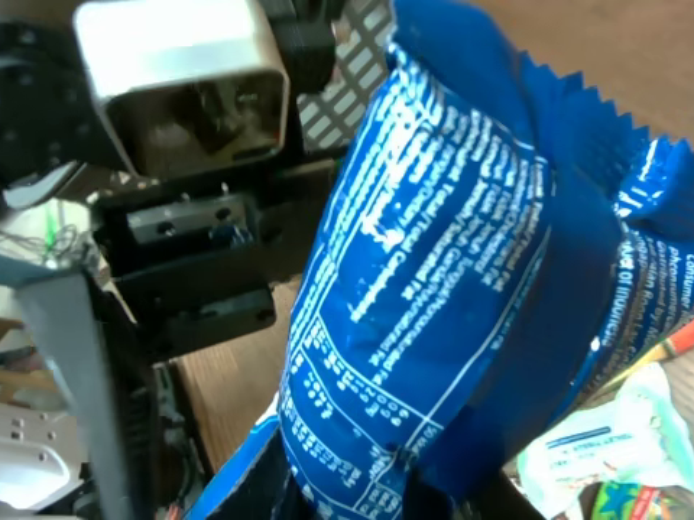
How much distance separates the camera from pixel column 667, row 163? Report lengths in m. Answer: The camera is 0.067 meters from pixel column 667, row 163.
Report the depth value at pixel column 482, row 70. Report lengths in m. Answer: About 0.060 meters from the camera.
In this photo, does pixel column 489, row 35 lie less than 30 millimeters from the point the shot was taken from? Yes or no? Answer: No.
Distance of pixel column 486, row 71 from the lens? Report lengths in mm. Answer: Around 61 millimeters.
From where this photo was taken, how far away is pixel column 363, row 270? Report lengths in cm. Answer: Somewhere near 5.6 centimeters.
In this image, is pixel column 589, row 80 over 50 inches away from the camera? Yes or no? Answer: No.
